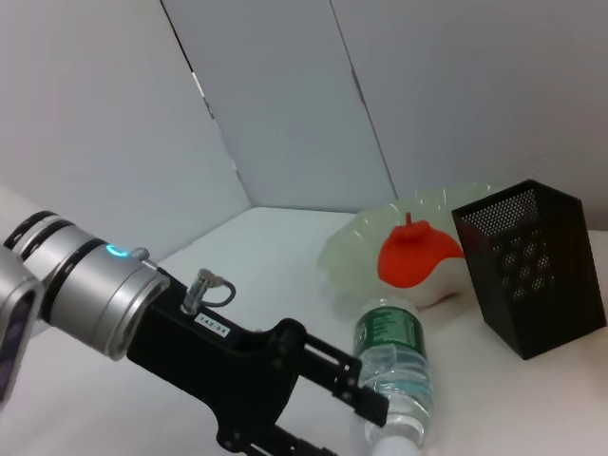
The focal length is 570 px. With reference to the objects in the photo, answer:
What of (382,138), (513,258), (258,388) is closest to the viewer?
(258,388)

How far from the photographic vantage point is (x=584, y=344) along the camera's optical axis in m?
0.442

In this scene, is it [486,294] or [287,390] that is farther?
[486,294]

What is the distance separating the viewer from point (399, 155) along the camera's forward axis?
0.760 meters

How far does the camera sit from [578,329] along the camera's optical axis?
0.447 m

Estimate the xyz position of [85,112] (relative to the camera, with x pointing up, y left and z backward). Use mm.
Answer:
(189, 363, -940)

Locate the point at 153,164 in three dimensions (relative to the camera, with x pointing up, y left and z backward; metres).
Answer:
(0.113, 0.276, -1.014)

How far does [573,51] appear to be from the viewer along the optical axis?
527 mm

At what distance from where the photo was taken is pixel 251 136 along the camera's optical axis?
1.005m

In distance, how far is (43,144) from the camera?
91.0 cm

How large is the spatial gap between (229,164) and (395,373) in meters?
0.759

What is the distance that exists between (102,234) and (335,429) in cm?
65.9

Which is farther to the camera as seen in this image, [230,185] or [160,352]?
[230,185]

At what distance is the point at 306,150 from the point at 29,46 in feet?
1.468

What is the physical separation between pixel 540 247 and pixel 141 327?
28.0 cm

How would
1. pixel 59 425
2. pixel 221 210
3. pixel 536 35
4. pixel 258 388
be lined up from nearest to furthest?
pixel 258 388 < pixel 536 35 < pixel 59 425 < pixel 221 210

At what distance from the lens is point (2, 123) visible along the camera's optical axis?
2.869 ft

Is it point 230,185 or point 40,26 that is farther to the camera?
point 230,185

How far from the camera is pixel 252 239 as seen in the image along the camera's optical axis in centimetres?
96.0

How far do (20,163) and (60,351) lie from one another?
0.300 meters

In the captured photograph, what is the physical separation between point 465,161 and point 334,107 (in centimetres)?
21.4

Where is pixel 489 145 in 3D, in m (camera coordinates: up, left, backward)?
(0.093, -0.200, -0.646)

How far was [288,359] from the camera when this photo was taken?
1.060 feet
